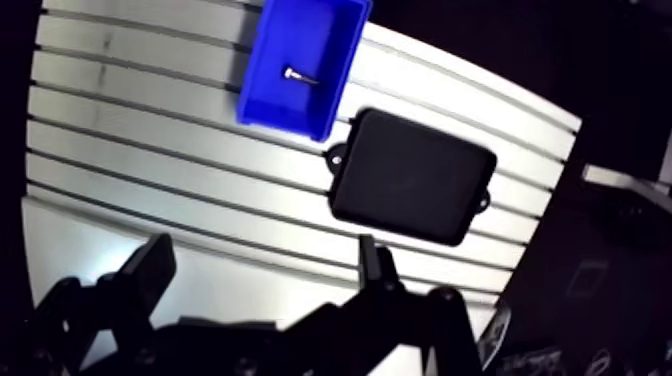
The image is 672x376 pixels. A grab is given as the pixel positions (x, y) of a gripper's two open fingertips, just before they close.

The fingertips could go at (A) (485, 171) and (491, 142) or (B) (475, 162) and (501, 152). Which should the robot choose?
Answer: B

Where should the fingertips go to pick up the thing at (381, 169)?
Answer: [[390, 240], [399, 219]]

